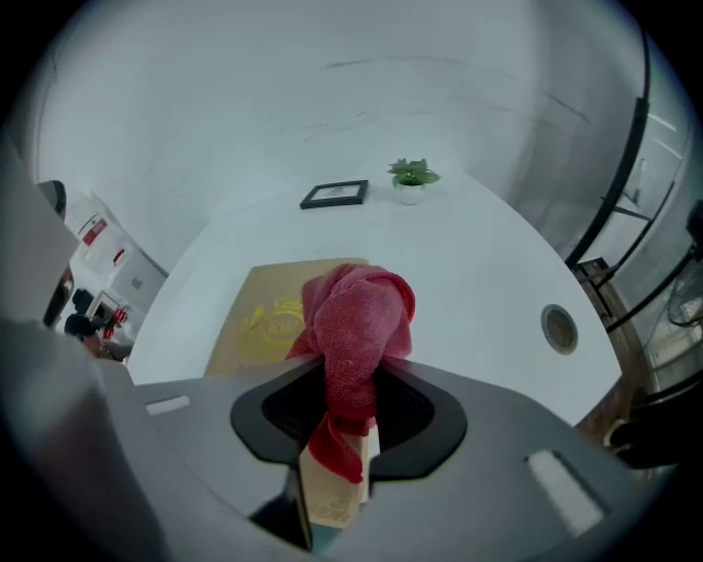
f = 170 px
Estimate the distance from the camera to the point at (349, 143). Answer in centimeters.
Answer: 36.3cm
In this picture, how far from the camera is the point at (330, 138)? Answer in centimeters.
Answer: 35.3cm
Need depth of the point at (307, 180) from the camera. Answer in centimeters.
Answer: 43.5cm
What depth does the camera see the point at (404, 343) at? Answer in centimeters.
Answer: 11.0cm
